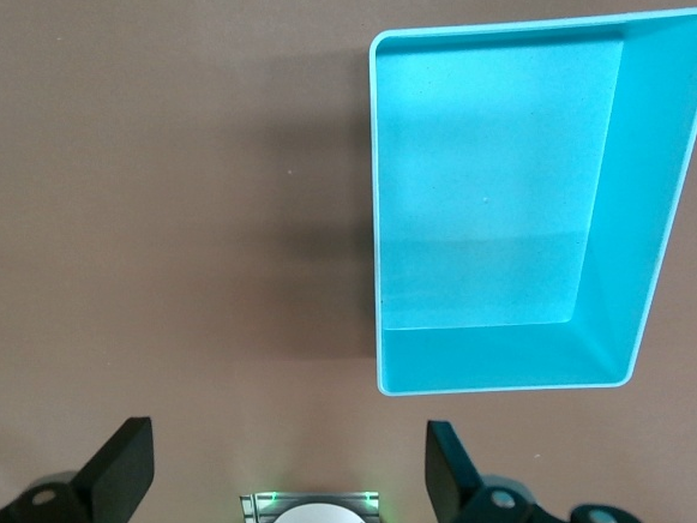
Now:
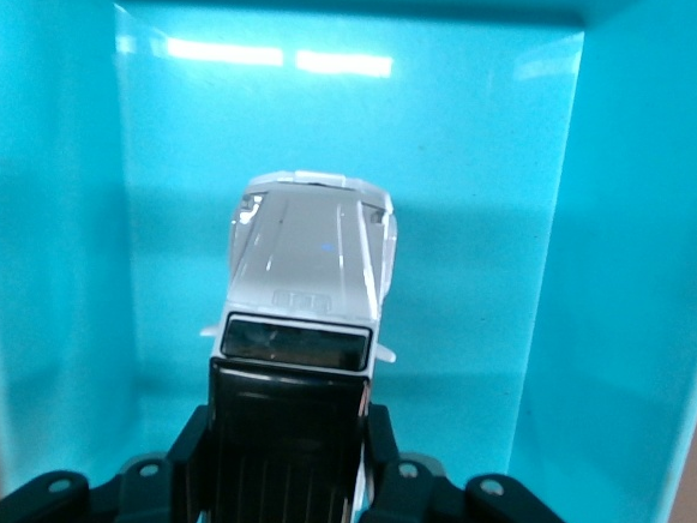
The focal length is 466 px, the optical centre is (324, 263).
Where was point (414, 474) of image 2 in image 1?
on the gripper
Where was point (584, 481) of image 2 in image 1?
[621, 275]
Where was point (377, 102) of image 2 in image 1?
[508, 91]
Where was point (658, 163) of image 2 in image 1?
[657, 118]
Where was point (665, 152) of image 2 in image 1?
[660, 113]
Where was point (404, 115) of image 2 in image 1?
[523, 97]
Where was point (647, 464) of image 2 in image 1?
[649, 256]
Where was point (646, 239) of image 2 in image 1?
[651, 154]
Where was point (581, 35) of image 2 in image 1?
[621, 42]
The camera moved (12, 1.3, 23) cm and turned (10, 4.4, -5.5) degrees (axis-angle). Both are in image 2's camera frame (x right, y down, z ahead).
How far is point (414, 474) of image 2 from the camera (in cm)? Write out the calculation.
Match in image 1: it moves with the camera, so can't triangulate
Depth ~ 11.3 cm
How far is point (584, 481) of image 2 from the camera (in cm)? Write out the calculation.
Match in image 1: (621, 275)
Lens distortion: small
With the camera's turn undone = (621, 275) rotated by (-10, -4.4, 5.5) degrees = (573, 382)
Shift in y = 382 - 481 = -99 px
Pixels from centre = 382 - 263 = 119 px
Depth = (focal length * move down - pixels from centre * move ahead) / shift = (466 * 1.3 - 119 * 23) / (-99) = (605.8 - 2737) / (-99) = -2131.2 / (-99) = 21.5 cm
